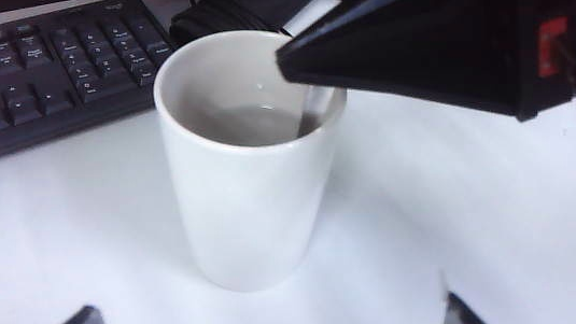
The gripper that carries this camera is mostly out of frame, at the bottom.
The estimated depth of the black keyboard at column 50, row 74 from the camera is 33.5 cm.
In the left-right direction, the black keyboard at column 50, row 74 is displaced from the claw by 17.6 cm left.
